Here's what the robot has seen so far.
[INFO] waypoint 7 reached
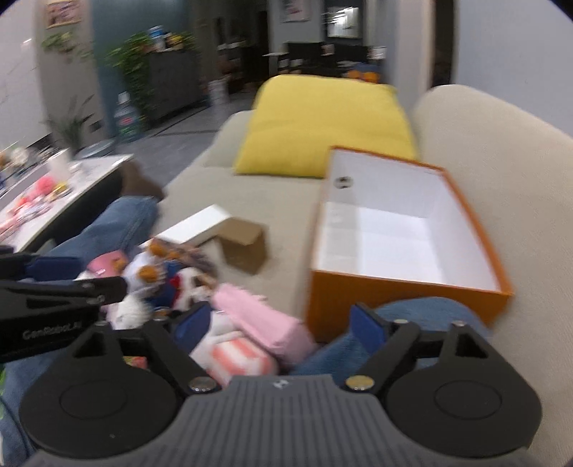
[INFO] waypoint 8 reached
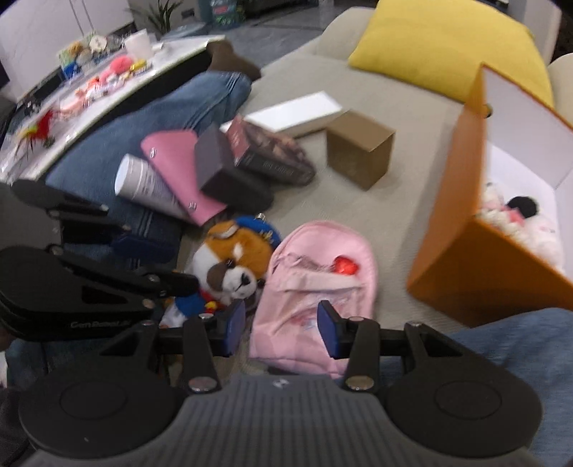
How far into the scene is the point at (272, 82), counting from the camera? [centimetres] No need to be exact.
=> 44
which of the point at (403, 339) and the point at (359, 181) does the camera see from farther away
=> point at (359, 181)
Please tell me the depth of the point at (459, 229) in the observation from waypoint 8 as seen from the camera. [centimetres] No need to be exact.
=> 12
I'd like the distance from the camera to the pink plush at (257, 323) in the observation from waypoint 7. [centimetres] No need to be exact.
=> 23
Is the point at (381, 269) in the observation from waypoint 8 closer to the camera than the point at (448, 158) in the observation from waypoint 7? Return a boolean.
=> true
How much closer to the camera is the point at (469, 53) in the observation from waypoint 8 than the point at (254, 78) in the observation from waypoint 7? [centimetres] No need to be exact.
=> 404
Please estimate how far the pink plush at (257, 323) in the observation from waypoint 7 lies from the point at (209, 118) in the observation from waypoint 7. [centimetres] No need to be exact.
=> 314
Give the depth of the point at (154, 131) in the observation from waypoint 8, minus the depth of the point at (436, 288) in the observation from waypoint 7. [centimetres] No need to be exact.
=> 5
